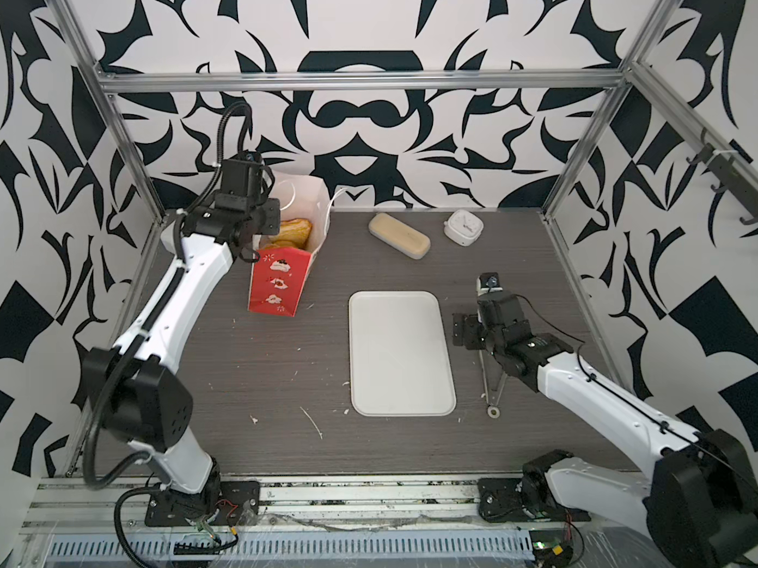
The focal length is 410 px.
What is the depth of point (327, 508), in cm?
74.5
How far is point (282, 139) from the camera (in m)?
1.099
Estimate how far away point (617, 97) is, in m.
0.969
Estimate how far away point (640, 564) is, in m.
0.692
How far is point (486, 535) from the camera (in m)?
0.721
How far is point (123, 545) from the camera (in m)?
0.687
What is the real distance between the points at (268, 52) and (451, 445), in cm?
92.0
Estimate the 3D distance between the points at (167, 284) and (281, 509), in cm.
50.3
